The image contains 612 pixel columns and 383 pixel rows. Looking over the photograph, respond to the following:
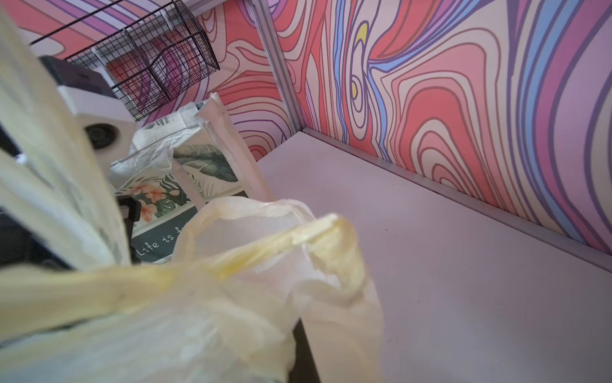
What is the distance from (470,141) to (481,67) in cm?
10.0

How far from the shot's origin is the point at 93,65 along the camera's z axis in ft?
1.402

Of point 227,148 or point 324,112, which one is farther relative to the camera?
point 324,112

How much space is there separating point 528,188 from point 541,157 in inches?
1.97

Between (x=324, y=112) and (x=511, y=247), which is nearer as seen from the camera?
(x=511, y=247)

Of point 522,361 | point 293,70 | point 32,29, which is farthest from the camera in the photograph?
point 293,70

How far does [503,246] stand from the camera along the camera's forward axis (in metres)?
0.332

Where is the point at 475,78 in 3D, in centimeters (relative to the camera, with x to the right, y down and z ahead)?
(22.5, -14.1, 32.6)

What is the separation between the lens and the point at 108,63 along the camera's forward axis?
0.443 meters

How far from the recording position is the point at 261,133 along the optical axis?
28.87 inches

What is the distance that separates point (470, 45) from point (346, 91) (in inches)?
10.09

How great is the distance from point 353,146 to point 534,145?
13.84 inches

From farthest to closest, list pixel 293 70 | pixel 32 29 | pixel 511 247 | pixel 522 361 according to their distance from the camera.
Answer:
pixel 293 70 > pixel 32 29 > pixel 511 247 > pixel 522 361

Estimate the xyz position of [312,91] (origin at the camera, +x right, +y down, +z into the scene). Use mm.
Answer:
(15, -259, 638)

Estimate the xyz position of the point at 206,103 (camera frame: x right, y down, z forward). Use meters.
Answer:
(-0.155, -0.127, 0.341)

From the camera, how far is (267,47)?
24.81 inches

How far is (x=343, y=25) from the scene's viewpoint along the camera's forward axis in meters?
0.445

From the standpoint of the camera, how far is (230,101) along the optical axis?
64.1 centimetres

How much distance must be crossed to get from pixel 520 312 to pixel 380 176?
11.03 inches

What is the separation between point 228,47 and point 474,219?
2.120ft

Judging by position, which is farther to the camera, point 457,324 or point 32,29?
point 32,29

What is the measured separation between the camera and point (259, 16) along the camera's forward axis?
0.583 meters

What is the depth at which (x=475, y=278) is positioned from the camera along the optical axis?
1.027ft
